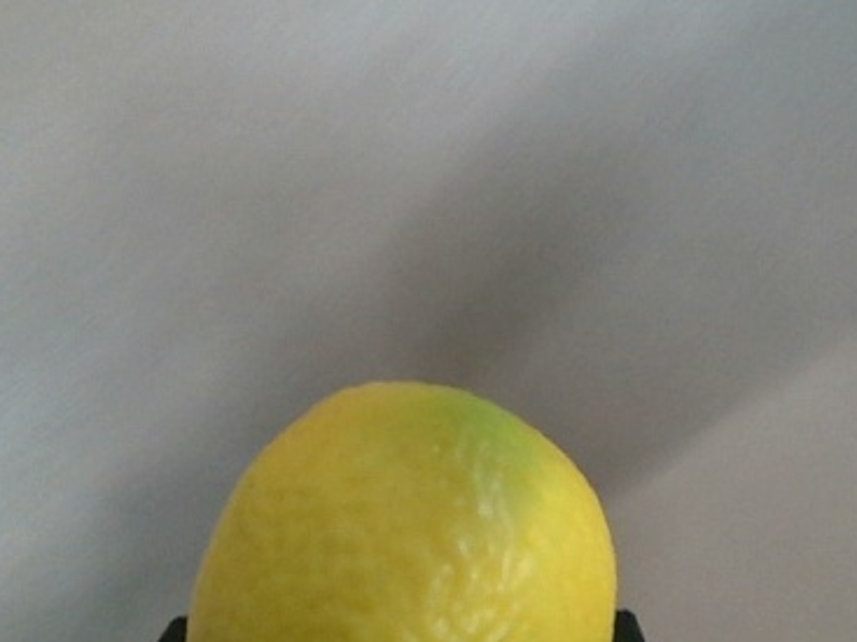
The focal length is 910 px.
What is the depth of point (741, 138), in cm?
20.2
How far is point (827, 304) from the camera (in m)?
0.213
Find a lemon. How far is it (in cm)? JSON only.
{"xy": [402, 610], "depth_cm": 11.6}
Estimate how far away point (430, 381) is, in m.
0.216
